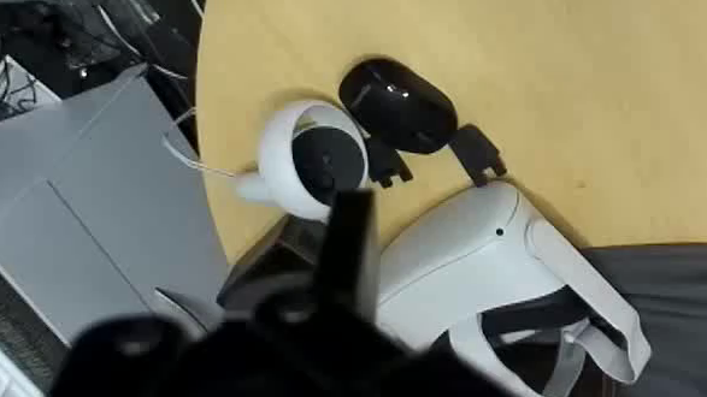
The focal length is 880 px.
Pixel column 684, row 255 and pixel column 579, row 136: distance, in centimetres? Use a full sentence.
A string stretched from pixel column 684, row 255 to pixel column 579, row 136 would measure 13.7 cm.

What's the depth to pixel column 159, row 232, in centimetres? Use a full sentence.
The range from the camera to pixel column 159, row 232 is 159.7 cm.

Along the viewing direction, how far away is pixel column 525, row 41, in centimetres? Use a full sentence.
The estimated depth of pixel column 525, row 41 from the camera is 62.2 cm.

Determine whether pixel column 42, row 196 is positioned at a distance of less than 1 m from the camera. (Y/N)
N.

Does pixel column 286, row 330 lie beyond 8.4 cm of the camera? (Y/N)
Y.

